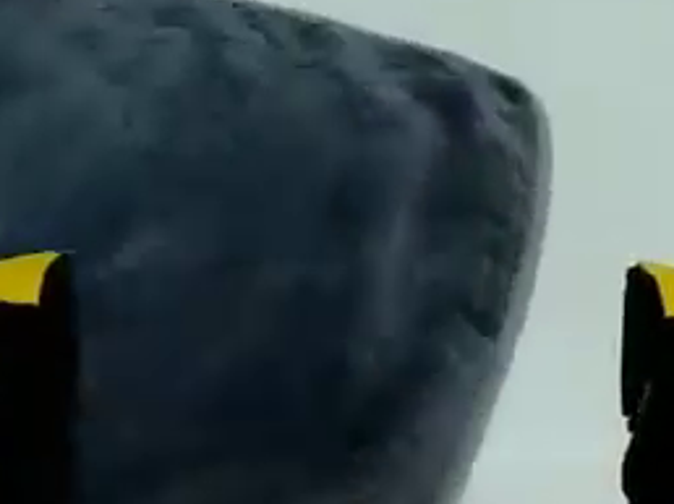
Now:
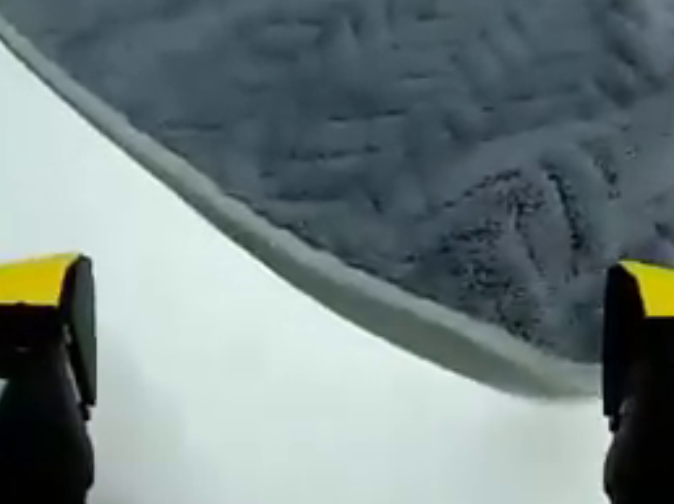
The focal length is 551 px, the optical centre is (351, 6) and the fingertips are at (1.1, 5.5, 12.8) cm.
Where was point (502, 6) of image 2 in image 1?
[203, 310]
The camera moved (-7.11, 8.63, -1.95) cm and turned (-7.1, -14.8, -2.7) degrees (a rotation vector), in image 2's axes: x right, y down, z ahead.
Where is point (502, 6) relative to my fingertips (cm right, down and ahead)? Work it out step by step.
Same point in image 1: (203, 310)
Lens distortion: too large to triangulate
Estimated depth ≈ 21.4 cm
Right of the camera = (x − centre x) × depth ÷ focal length = (502 − 351) × 21.4 ÷ 551 = 5.9 cm
Down from the camera = (y − centre y) × depth ÷ focal length = (6 − 6) × 21.4 ÷ 551 = 0.0 cm
Offset = (right, down, depth) − fingertips = (5.9, 0.0, 21.4) − (1.1, 5.5, 12.8) = (4.8, -5.5, 8.6) cm
Between the fingers? no
